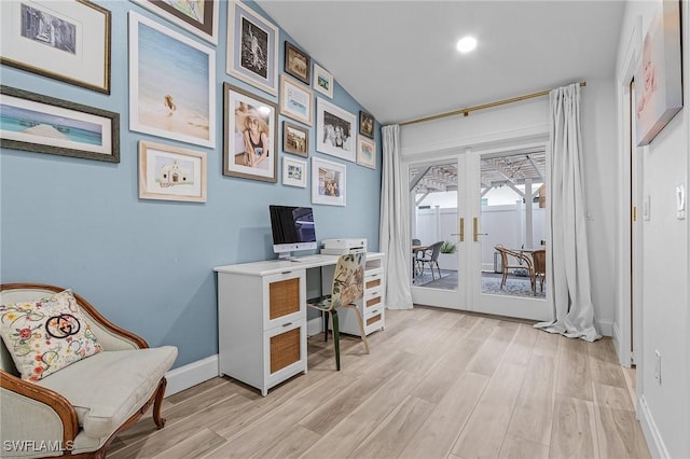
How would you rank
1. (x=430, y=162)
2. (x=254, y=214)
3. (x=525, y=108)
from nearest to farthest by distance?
(x=254, y=214), (x=525, y=108), (x=430, y=162)

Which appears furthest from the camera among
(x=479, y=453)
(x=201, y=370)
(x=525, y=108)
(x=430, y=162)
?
(x=430, y=162)

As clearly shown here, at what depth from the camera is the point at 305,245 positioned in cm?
276

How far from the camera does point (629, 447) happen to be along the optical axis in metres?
1.47

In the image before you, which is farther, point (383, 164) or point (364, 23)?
point (383, 164)

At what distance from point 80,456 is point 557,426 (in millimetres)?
2152

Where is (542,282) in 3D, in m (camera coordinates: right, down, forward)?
(2.20, 0.59, 3.45)

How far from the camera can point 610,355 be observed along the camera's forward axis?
8.35ft

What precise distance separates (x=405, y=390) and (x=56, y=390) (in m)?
1.78

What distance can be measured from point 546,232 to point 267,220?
2892mm

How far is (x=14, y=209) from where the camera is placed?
145 centimetres

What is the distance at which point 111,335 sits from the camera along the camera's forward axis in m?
1.59

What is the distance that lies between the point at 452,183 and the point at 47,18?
378 cm

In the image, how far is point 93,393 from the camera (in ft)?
3.77

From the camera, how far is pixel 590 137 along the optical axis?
3.09 meters

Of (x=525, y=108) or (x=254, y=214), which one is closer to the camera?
(x=254, y=214)

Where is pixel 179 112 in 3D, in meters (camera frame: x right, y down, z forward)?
(-1.10, -0.78, 2.06)

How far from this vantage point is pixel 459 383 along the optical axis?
2.12m

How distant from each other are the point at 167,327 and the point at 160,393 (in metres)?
0.49

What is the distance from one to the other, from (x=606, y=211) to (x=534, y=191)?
0.70 metres

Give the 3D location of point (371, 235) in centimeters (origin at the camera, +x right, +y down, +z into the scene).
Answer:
(35, 8, 417)

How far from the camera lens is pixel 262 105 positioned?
2.62m
